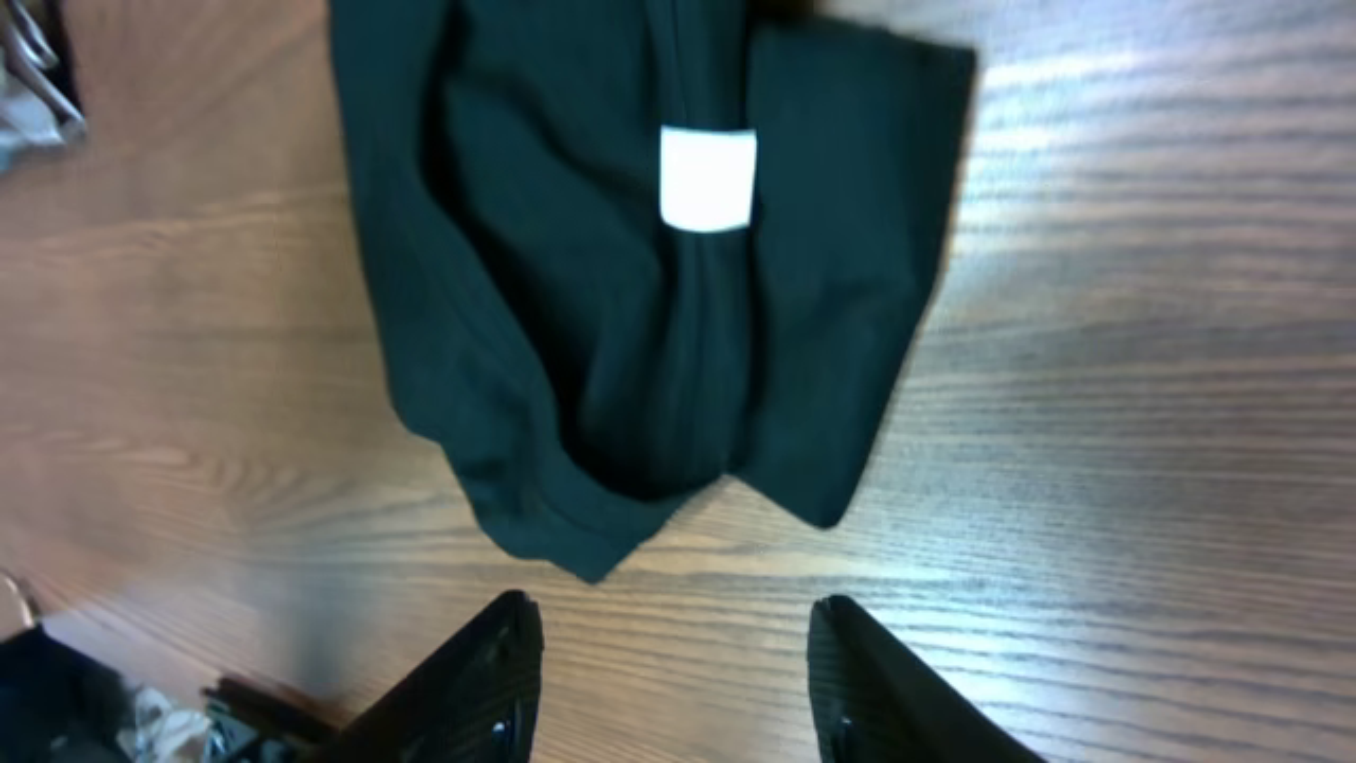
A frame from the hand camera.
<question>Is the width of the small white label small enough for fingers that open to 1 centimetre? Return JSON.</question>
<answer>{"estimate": false}</answer>
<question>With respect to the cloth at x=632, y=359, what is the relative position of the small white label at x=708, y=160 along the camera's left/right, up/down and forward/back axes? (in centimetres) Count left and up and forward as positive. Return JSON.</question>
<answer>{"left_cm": -2.2, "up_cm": 5.6, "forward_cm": -1.7}</answer>
